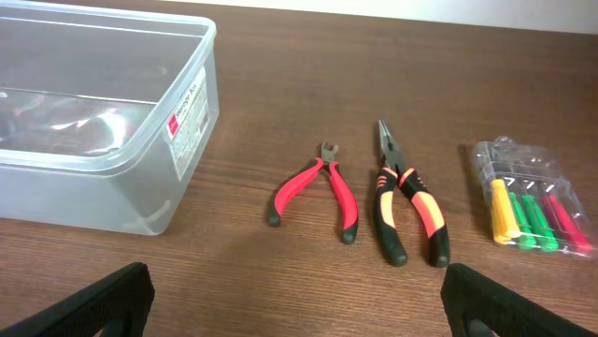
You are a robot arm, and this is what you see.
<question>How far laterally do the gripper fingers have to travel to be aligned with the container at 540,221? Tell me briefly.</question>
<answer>Estimate: 7.8 inches right.</answer>
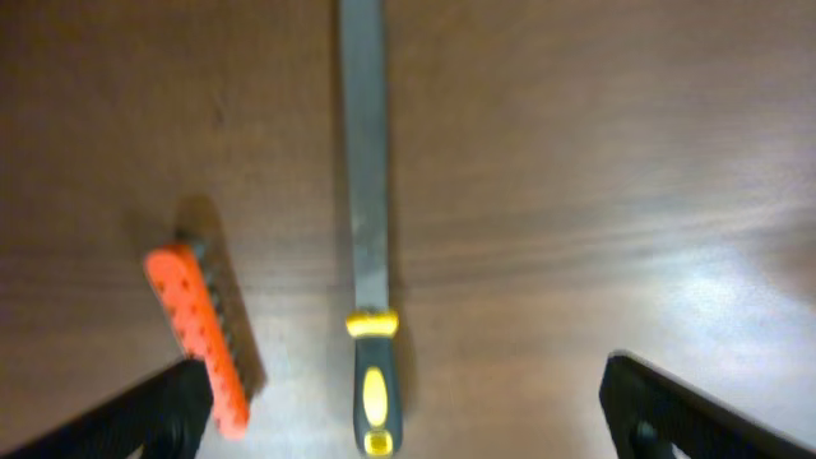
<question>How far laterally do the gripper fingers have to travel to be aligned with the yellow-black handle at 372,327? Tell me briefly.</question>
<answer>Estimate: 0.7 inches left.</answer>
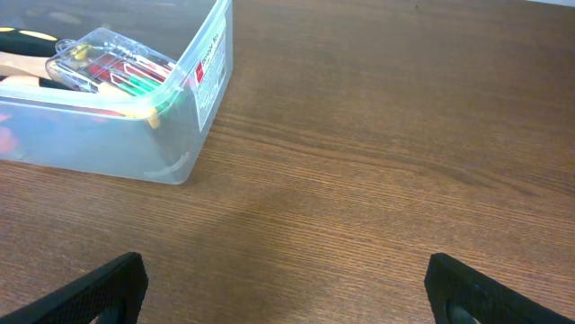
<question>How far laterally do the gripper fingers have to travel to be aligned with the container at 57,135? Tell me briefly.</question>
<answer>Estimate: 6.2 inches left.</answer>
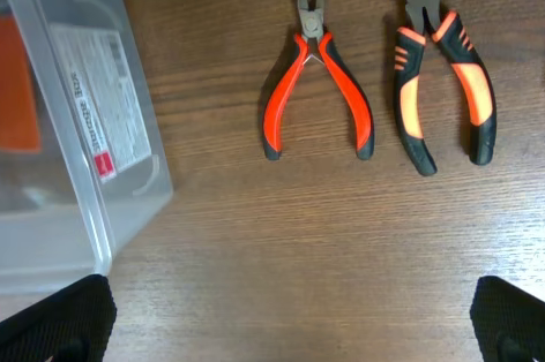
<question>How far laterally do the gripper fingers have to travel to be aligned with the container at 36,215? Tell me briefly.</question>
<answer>Estimate: 8.6 inches left.</answer>
